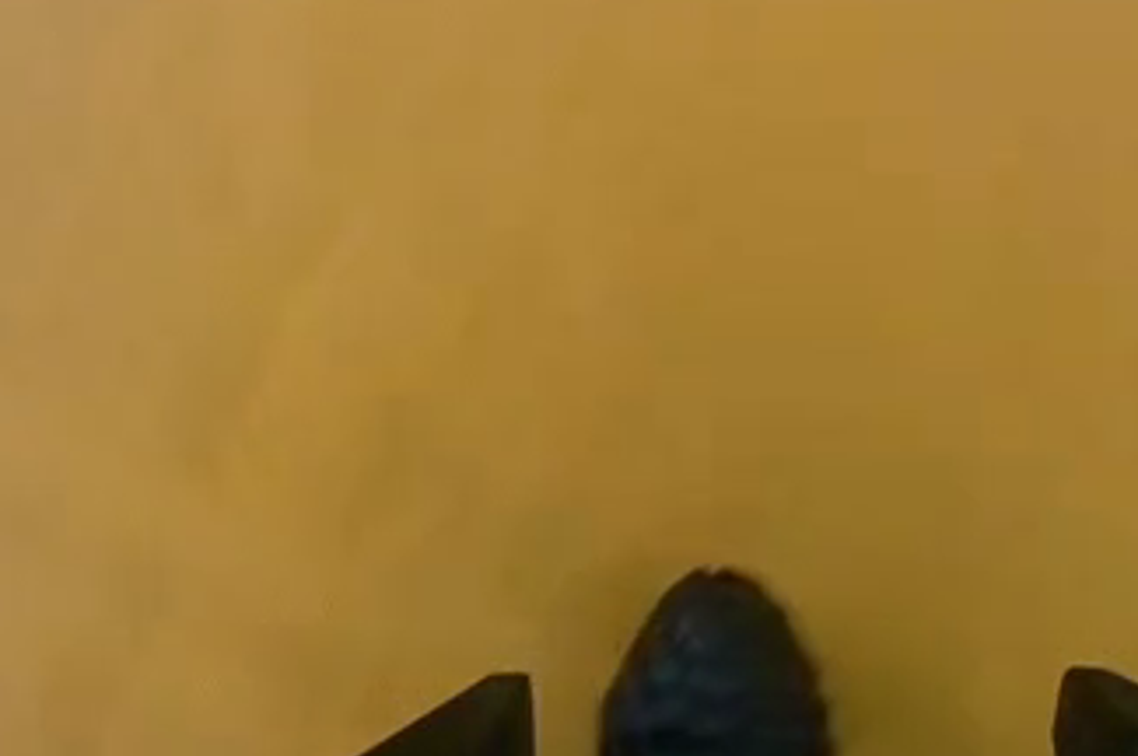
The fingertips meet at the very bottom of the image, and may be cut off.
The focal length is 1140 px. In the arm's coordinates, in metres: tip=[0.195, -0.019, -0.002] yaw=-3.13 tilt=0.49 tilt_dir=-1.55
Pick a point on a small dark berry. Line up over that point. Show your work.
Small dark berry: pixel (712, 715)
Spot straight below the gripper: (769, 729)
Error right in the image ≈ -0.006 m
Error up in the image ≈ 0.001 m
Image right, in the arm's axes = (cos(yaw), sin(yaw)) = (cos(-3.13), sin(-3.13)) = (-1.000, -0.012)
Image up, in the arm's axes = (-sin(yaw), cos(yaw)) = (0.012, -1.000)
Move = error right · image right + error up · image up = -0.006 · (-1.000, -0.012) + 0.001 · (0.012, -1.000) = (0.006, -0.001) m
Goal = tip + move = (0.195, -0.019) + (0.006, -0.001) = (0.201, -0.020) m
Distance to move = √(0.006² + (-0.001)²) = 0.006 m
Lined up already (within 0.02 m)? 0.006 < 0.02, so yes
